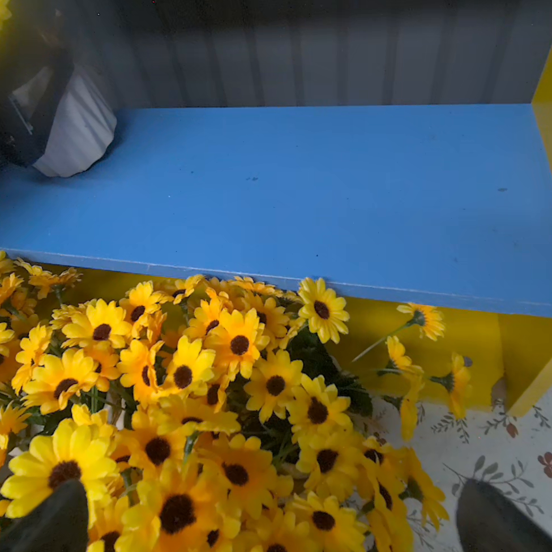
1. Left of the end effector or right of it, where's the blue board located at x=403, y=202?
My answer: right.
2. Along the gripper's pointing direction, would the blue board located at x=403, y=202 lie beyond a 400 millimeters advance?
no
